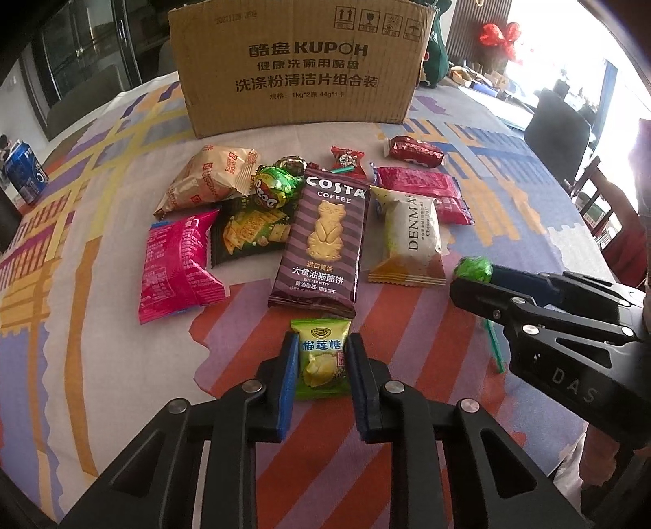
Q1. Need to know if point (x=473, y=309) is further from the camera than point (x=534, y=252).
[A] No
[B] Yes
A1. A

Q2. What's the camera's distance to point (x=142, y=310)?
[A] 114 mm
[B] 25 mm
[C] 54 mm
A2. A

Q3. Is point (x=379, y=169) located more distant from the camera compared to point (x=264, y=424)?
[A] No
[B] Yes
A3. B

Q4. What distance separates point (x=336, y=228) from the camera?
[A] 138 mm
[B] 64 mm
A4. A

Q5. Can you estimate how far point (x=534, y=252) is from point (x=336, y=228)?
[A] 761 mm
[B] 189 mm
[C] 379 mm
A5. B

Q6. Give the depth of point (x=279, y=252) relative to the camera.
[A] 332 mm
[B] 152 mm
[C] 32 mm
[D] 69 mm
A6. B

